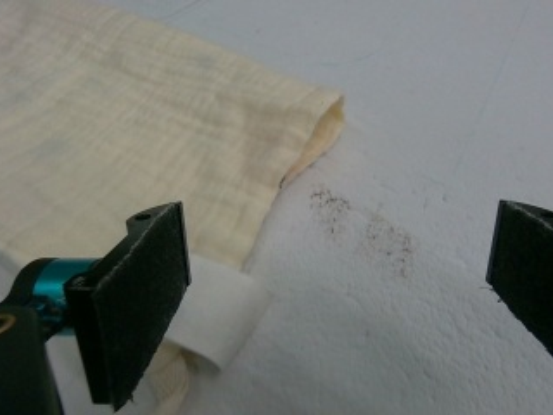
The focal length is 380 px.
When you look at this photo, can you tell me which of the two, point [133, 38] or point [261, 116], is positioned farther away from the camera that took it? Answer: Point [133, 38]
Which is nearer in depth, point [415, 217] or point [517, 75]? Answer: Point [415, 217]
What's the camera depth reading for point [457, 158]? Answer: 17.3 cm
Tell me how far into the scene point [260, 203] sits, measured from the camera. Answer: 15.9 cm
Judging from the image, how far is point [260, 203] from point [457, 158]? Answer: 9.6 cm
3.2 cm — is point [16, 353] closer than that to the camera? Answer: Nope
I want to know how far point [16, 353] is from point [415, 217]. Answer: 13.8 cm
